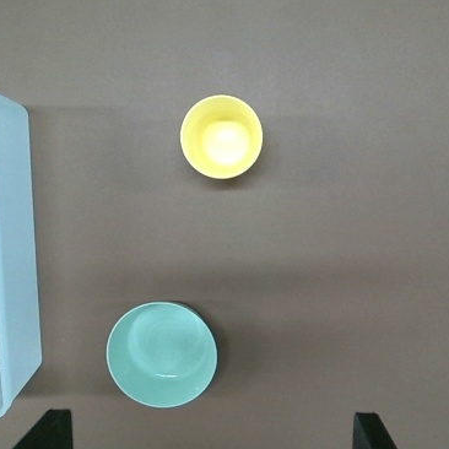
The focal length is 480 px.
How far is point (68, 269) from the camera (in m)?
0.542
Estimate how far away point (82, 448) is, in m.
0.573
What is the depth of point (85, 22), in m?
0.499
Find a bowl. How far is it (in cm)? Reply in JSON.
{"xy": [161, 353], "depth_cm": 55.4}
